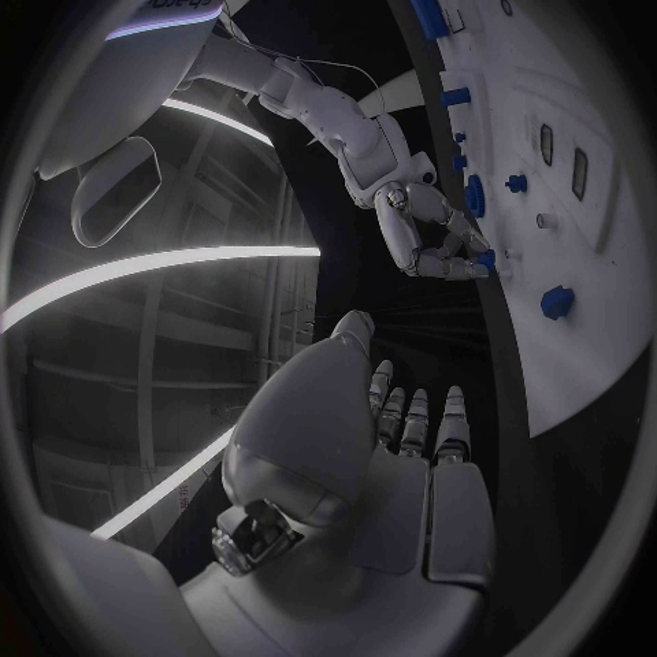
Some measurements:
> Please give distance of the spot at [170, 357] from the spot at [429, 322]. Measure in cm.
240.4 cm
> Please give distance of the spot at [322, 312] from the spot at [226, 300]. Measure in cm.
141.8 cm
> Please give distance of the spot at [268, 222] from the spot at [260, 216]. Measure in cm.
16.4 cm
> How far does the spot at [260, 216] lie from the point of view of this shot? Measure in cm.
274.5 cm
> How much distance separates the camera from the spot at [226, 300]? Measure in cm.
213.0 cm
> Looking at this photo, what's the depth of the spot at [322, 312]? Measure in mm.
1477 mm
